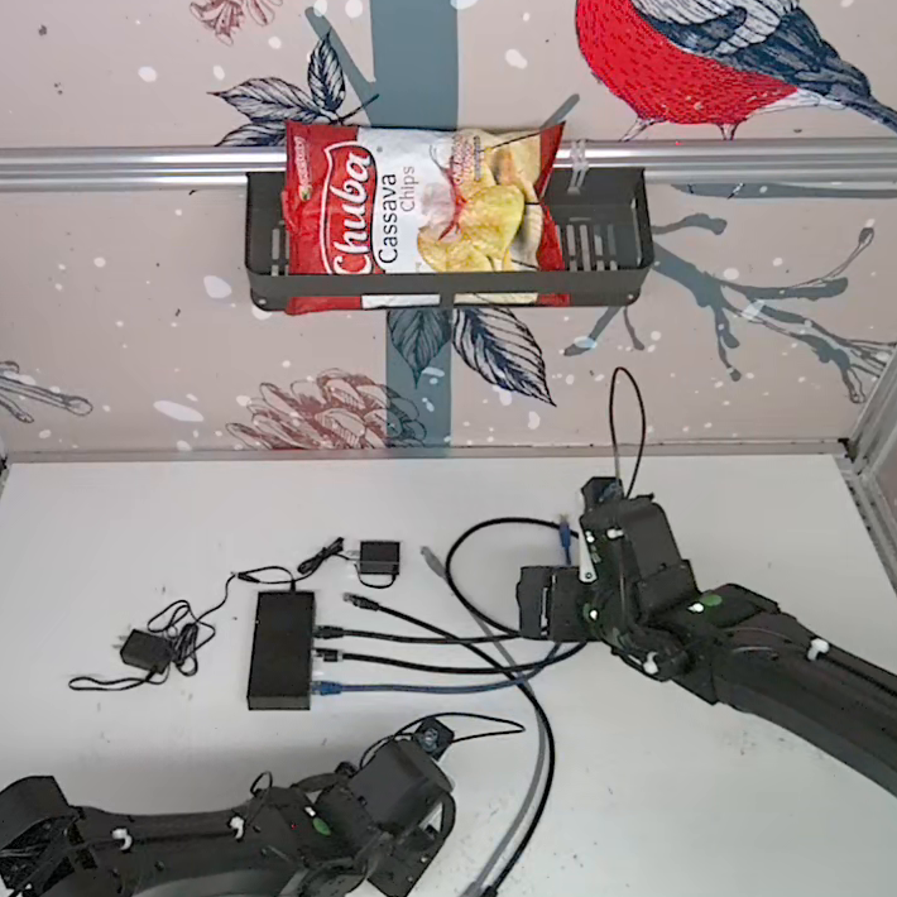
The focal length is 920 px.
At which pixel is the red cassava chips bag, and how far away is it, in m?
(354, 198), 0.907 m
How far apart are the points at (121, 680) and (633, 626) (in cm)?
57.9
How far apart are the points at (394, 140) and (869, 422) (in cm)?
77.4
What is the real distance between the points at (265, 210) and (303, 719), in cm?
53.5
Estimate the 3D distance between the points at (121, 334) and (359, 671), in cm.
52.0
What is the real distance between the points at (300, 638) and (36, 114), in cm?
61.3
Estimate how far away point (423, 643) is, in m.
1.059
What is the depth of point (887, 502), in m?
1.252
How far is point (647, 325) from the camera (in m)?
1.162
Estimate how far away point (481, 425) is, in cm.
127.2
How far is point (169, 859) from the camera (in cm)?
51.7
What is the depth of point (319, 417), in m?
1.259
